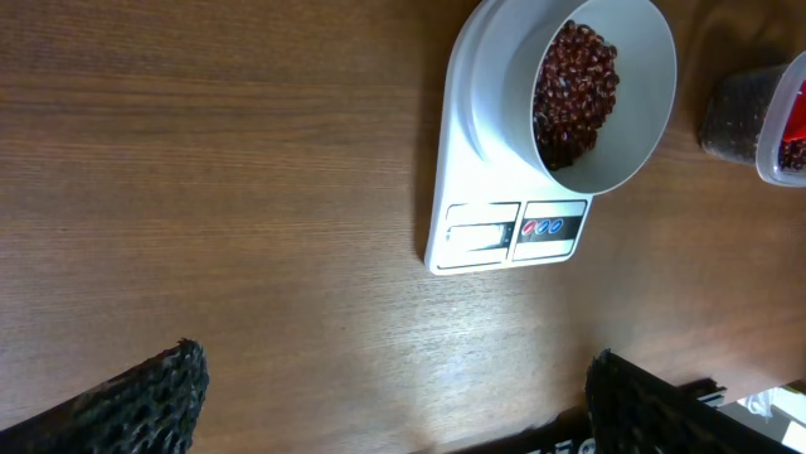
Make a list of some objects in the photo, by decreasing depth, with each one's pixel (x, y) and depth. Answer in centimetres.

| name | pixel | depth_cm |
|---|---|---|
| clear plastic container | [746, 121] | 37.5 |
| white kitchen scale | [493, 208] | 32.0 |
| white bowl | [646, 61] | 27.3 |

